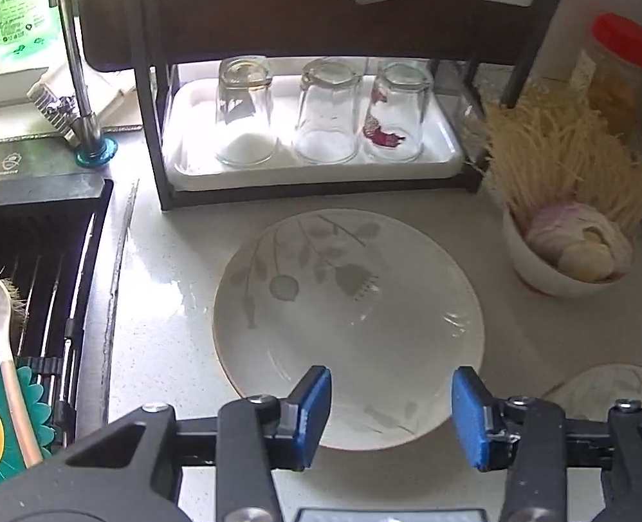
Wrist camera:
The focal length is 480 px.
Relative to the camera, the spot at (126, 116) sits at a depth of 472 mm.
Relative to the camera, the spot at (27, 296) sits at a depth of 431 mm.
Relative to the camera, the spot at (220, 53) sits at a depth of 382 mm.
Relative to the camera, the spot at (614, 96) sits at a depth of 441 mm.
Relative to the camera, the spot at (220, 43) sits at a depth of 373 mm.
